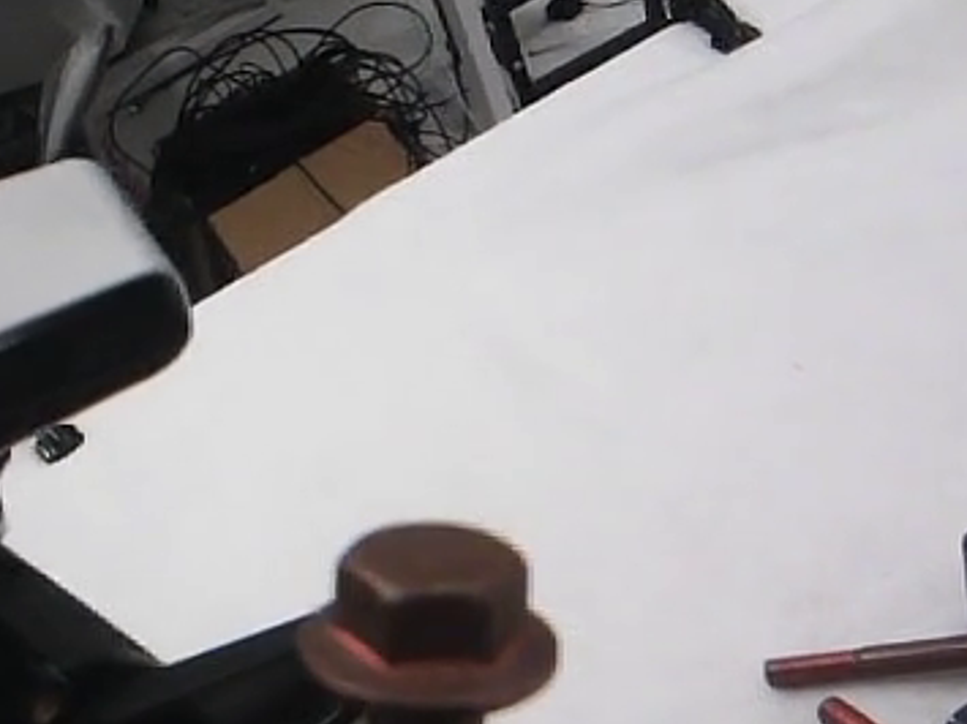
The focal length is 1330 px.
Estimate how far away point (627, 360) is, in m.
0.546
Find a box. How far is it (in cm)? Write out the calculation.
Pixel: (276, 216)
Endpoints: (227, 247), (395, 141)
Apparent size = √((395 - 227)² + (247 - 141)²) = 199 px
Actual size ≈ 29.0 cm
Distance from the camera = focal length × actual size / apparent size = 1330 × 29.0 / 199 = 193.8 cm
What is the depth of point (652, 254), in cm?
59.1
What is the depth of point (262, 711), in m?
0.198
